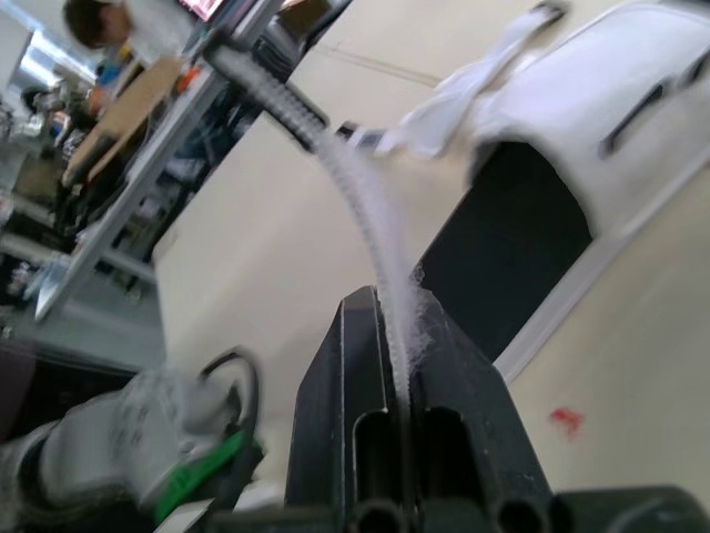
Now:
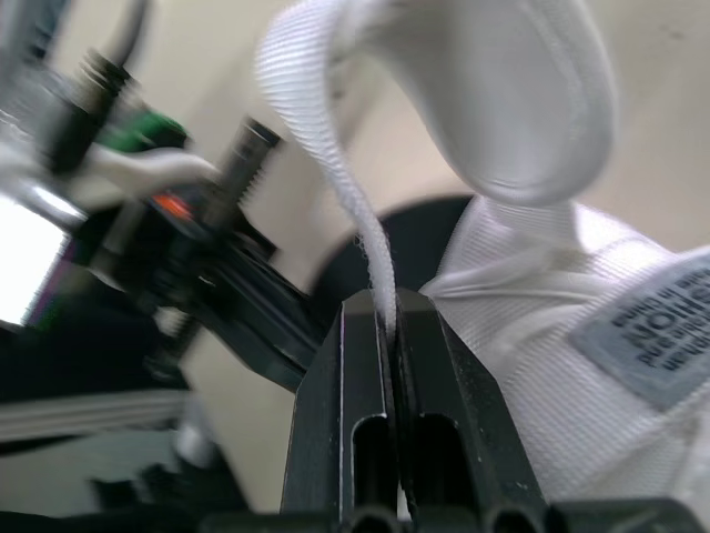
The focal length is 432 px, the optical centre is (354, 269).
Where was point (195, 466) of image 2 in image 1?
out of view
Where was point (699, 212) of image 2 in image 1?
out of view
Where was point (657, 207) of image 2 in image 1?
out of view
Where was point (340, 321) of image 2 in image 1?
on the gripper
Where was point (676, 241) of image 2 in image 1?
out of view
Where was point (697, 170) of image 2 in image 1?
out of view
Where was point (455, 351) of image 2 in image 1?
on the gripper
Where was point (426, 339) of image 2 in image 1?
on the gripper
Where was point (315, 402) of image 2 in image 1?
on the gripper
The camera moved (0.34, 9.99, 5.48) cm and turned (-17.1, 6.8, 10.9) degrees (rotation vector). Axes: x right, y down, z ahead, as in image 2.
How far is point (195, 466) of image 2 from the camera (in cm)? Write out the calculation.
Same point in image 1: out of view, so can't triangulate
Depth: about 39.9 cm
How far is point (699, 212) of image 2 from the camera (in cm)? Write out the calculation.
Same point in image 1: out of view, so can't triangulate
Depth: about 11.5 cm
